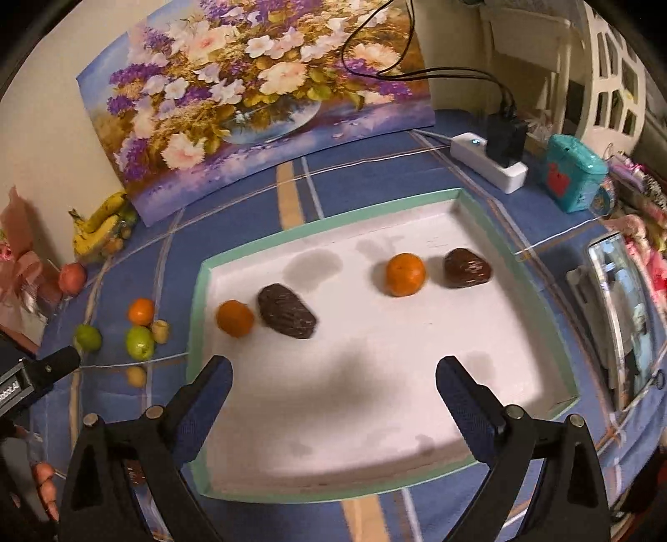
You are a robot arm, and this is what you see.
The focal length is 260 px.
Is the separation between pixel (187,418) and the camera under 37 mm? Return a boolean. False
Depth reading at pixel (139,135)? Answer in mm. 288 mm
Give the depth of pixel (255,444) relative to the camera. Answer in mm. 168 mm
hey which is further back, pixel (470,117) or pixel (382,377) Pixel (470,117)
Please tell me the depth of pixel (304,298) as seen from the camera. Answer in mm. 233 mm
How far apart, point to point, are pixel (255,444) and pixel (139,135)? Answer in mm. 485 mm
